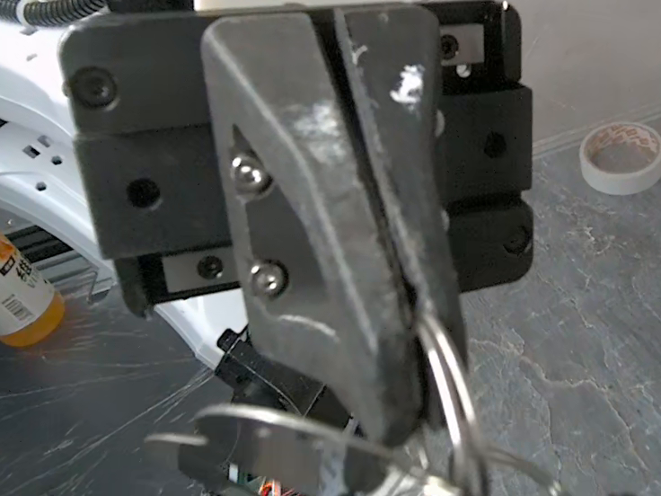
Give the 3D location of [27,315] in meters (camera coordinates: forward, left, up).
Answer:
(0.740, 0.297, -0.059)

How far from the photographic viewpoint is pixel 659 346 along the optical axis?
0.468 metres

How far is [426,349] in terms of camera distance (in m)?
0.075

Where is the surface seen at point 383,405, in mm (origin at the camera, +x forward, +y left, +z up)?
(74, -7, -17)

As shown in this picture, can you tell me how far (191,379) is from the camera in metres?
0.643

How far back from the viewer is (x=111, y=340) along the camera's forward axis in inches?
28.33

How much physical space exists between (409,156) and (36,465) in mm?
638

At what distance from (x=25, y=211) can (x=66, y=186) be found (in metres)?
0.035

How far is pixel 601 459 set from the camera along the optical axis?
43.6 cm

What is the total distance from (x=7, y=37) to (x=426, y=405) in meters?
0.334

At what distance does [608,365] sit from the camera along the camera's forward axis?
0.477m

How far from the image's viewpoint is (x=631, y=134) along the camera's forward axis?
610 mm

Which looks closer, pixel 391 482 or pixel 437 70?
pixel 391 482

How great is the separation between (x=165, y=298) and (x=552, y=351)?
419mm

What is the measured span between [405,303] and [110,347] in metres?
0.679

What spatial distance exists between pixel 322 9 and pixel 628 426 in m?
0.428

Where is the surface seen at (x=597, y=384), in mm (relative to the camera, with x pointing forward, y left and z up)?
(471, -218, -106)

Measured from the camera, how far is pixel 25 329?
2.447 feet

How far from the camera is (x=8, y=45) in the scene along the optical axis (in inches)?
13.37
